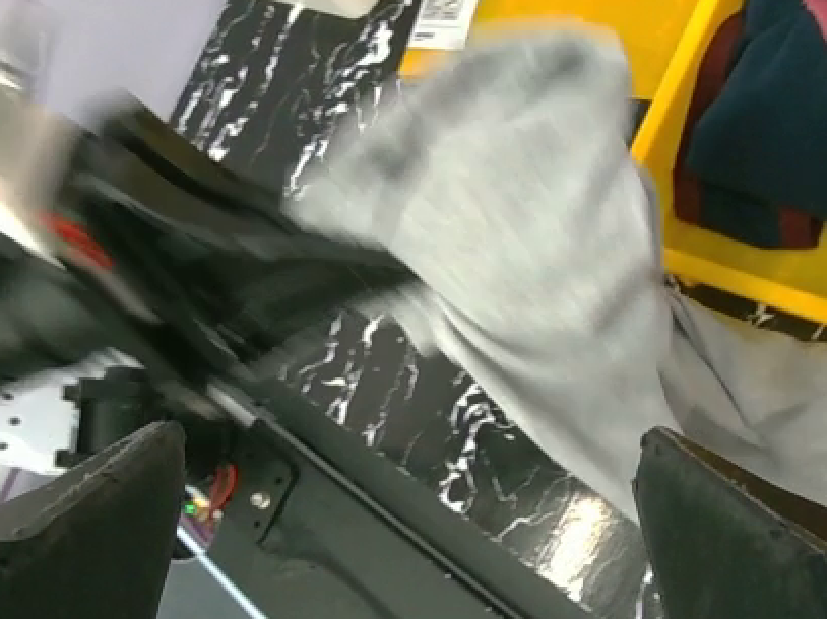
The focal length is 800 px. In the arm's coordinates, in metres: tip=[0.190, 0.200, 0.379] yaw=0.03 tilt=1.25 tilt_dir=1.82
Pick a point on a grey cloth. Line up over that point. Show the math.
Grey cloth: pixel (496, 179)
Where the gripper would land: (775, 542)
Error right in the picture ~ -0.025 m
Error up in the picture ~ 0.107 m
Picture right, in the arm's axes = (cos(yaw), sin(yaw)) = (cos(0.03), sin(0.03)) = (1.000, 0.030)
Picture up, in the arm's axes = (-sin(yaw), cos(yaw)) = (-0.030, 1.000)
Move = error right * picture right + error up * picture up = -0.025 * (1.000, 0.030) + 0.107 * (-0.030, 1.000) = (-0.028, 0.106) m
Target = tip + move = (0.190, 0.200) + (-0.028, 0.106) = (0.162, 0.306) m
Distance to move = sqrt((-0.028)**2 + 0.106**2) = 0.110 m
Lined up before moving (within 0.02 m)? 0.110 >= 0.02, so no
